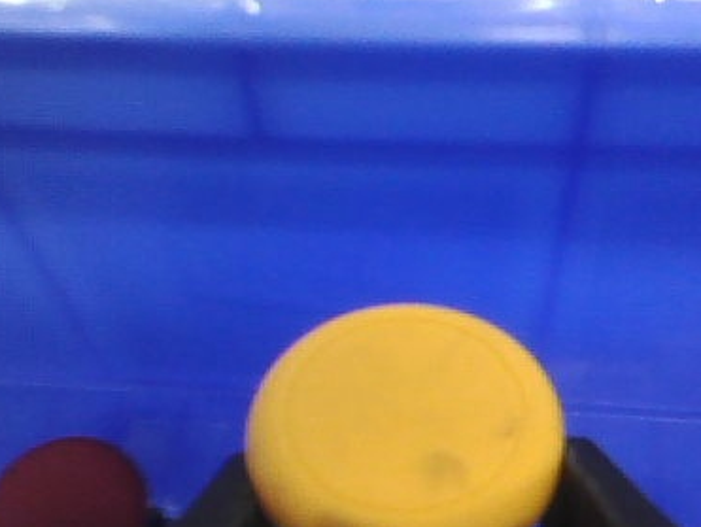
- What depth does the camera see point (320, 170) at? (Unit: cm) Leave out the unit.
= 21.3
- What depth does the camera see point (601, 350) at? (Unit: cm) Leave out the unit.
= 26.0
- What depth does the camera see point (23, 384) at? (Unit: cm) Leave out the unit.
= 31.8
- What depth does the camera see point (290, 31) at? (Unit: cm) Leave out the unit.
= 18.4
- What depth does the camera see point (63, 391) at? (Unit: cm) Leave out the unit.
= 31.5
